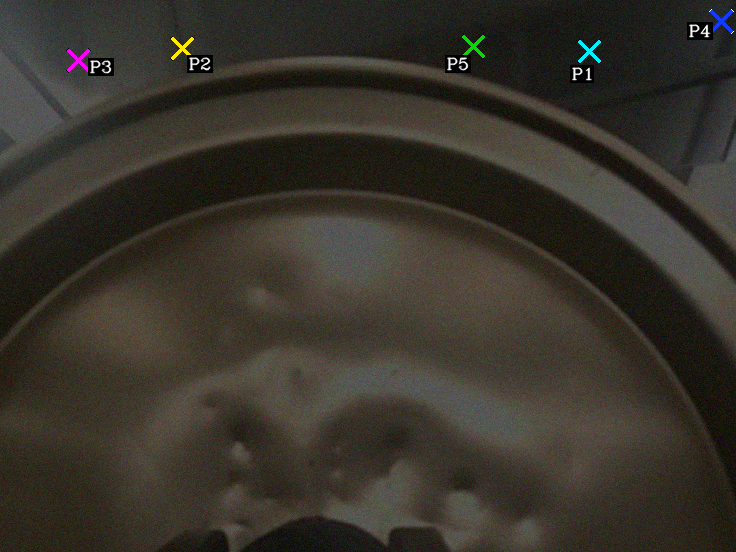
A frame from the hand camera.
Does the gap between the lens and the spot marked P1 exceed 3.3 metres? no
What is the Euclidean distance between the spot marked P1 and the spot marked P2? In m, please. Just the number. 0.94
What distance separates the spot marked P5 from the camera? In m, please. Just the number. 2.07
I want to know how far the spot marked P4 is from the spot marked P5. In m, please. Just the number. 0.57
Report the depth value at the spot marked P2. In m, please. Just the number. 2.09
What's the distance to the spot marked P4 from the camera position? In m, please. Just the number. 2.04
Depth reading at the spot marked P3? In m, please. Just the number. 2.16
